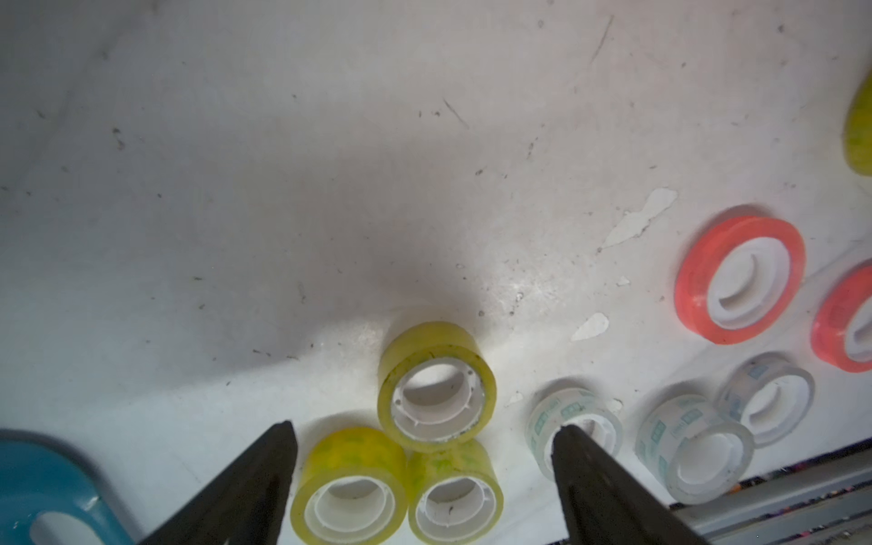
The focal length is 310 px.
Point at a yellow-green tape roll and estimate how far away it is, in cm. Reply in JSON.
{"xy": [455, 494], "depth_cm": 15.1}
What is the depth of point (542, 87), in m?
0.105
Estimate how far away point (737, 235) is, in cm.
12.6
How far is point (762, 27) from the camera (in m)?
0.110
